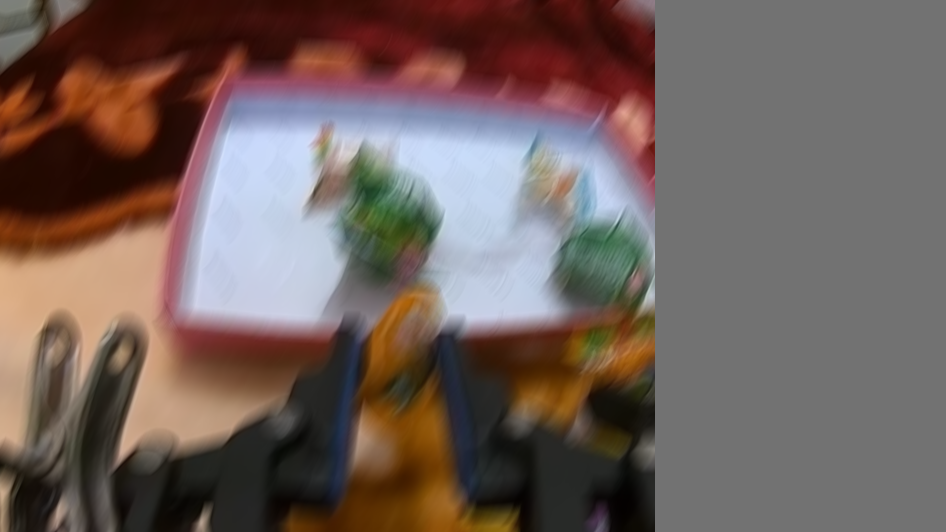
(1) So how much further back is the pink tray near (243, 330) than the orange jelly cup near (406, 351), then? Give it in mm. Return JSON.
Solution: {"value_mm": 46}
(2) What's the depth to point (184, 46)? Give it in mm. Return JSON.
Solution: {"value_mm": 346}
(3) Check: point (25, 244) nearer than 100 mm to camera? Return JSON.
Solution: {"value": false}
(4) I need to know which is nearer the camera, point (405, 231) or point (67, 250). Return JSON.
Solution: {"value": "point (405, 231)"}
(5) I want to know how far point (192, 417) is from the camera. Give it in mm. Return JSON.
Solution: {"value_mm": 163}
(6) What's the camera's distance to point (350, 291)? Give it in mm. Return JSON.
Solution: {"value_mm": 200}
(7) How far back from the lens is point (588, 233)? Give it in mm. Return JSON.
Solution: {"value_mm": 186}
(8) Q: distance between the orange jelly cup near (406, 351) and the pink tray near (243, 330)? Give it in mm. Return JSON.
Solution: {"value_mm": 68}
